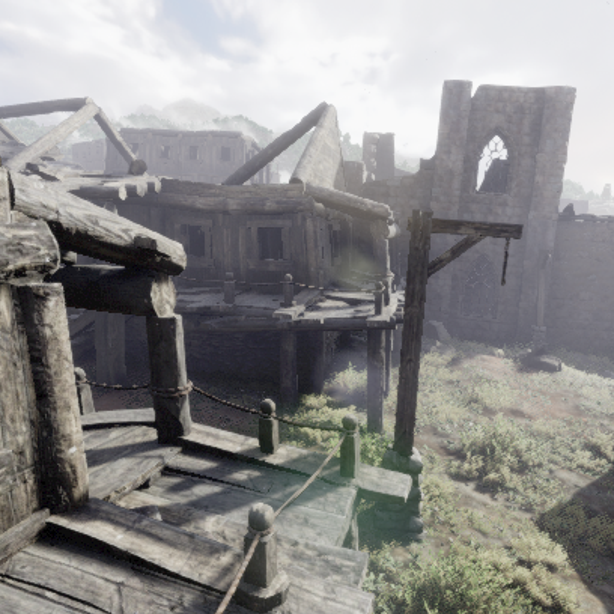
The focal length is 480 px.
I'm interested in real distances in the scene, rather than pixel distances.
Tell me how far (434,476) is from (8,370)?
7.47 meters

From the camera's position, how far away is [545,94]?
21.5m

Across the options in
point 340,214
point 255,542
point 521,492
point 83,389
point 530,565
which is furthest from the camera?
point 340,214

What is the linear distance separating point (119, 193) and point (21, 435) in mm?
9387

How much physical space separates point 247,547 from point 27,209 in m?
3.20

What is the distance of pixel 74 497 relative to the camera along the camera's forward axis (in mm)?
4652

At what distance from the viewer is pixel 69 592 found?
3.83m

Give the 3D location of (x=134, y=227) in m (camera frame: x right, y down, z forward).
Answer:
(-1.81, -0.84, 5.39)

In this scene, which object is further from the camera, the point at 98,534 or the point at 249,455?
the point at 249,455

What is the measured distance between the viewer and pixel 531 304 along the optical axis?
2248 cm

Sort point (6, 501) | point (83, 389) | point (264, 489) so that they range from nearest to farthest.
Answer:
point (6, 501) < point (264, 489) < point (83, 389)

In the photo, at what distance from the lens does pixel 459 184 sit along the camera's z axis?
22.6m

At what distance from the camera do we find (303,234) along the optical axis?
13868mm

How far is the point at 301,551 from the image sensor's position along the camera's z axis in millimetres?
4725

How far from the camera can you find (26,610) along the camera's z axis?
368cm

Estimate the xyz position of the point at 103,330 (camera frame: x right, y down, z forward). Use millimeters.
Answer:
(-5153, 616, 12961)

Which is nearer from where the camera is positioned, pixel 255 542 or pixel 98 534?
pixel 255 542

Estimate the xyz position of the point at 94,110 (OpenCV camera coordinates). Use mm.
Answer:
(-7928, -7400, 19393)

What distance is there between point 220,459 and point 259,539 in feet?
8.77

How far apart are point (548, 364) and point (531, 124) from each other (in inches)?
489

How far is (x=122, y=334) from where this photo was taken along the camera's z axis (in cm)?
1313

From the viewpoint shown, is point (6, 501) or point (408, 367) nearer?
point (6, 501)

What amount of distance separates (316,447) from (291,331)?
3177 mm
